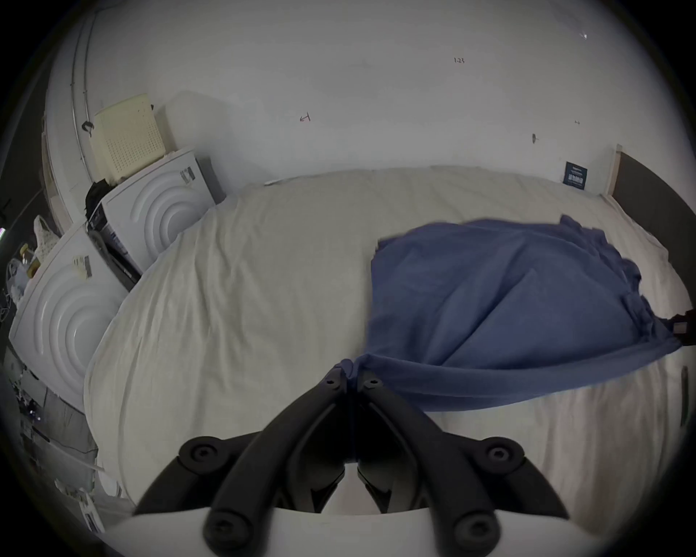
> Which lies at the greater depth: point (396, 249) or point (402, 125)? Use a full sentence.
Between point (396, 249) and point (402, 125), the greater distance from the camera belongs to point (402, 125).
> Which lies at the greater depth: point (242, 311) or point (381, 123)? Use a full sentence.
Between point (242, 311) and point (381, 123), the greater distance from the camera belongs to point (381, 123).
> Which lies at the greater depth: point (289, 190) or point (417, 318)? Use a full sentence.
Between point (289, 190) and point (417, 318), the greater distance from the camera belongs to point (289, 190).
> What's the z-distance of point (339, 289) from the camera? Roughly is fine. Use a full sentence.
The camera sees point (339, 289) at a depth of 29cm.
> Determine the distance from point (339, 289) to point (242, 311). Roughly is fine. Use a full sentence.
The actual distance between point (339, 289) and point (242, 311) is close to 15cm.
